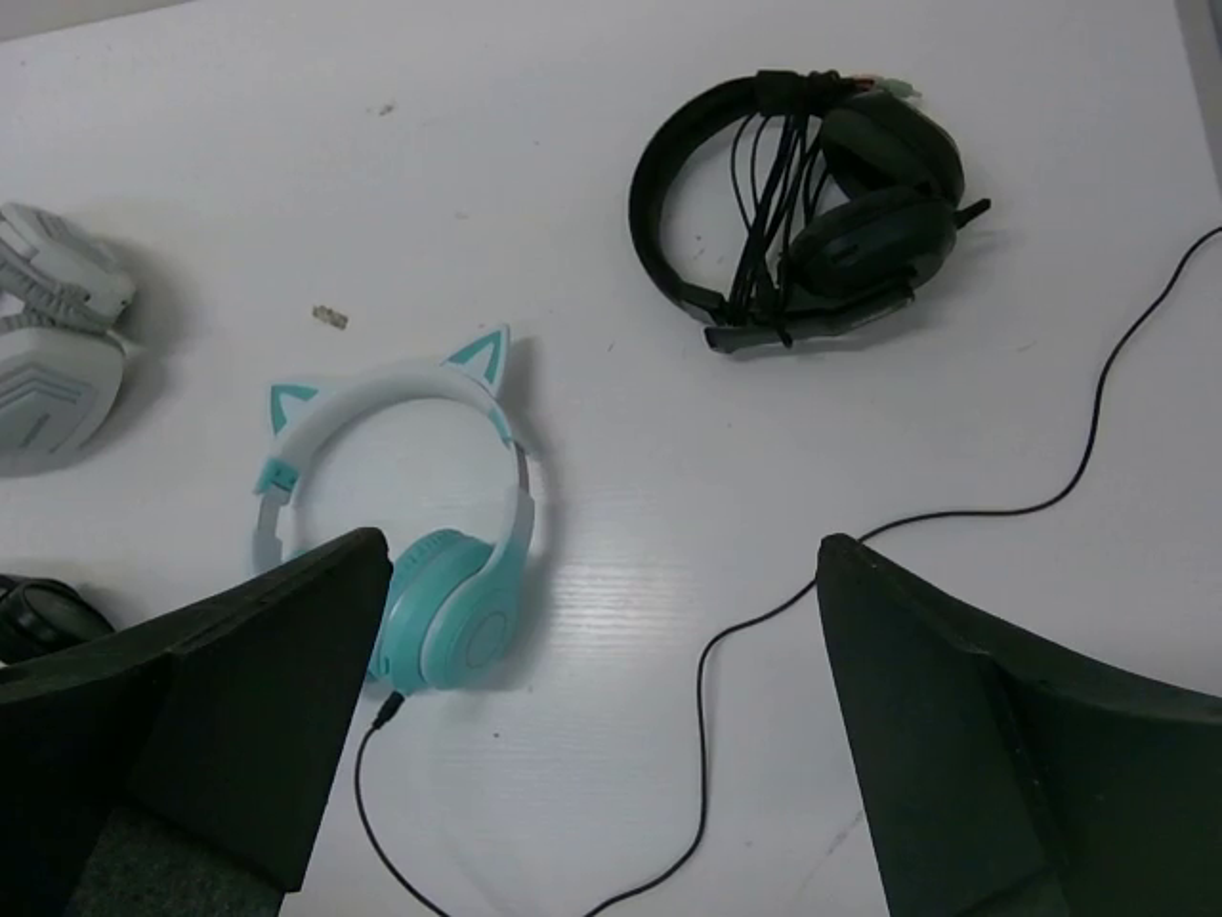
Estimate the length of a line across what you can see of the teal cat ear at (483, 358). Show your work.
True size ≈ 3.8 cm
Endpoints: (471, 377), (504, 326)
Size in the image = √((504 − 471)² + (377 − 326)²) = 61 px
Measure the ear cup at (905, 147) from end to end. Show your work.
True size ≈ 7.4 cm
Endpoints: (822, 141), (957, 151)
Size in the image = √((957 − 822)² + (151 − 141)²) = 135 px
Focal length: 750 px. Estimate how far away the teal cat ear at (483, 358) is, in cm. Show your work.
Depth = focal length × true size ÷ size in the image = 750 × 3.8 ÷ 61 = 46.7 cm
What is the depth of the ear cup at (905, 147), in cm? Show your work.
Depth = focal length × true size ÷ size in the image = 750 × 7.4 ÷ 135 = 41.1 cm
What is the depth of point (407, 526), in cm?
46.7
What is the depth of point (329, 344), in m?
0.513
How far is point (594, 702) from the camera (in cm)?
41.7
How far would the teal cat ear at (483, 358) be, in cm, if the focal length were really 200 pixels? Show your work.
Depth = focal length × true size ÷ size in the image = 200 × 3.8 ÷ 61 = 12.5 cm
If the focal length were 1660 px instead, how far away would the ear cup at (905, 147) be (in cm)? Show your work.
Depth = focal length × true size ÷ size in the image = 1660 × 7.4 ÷ 135 = 91.0 cm
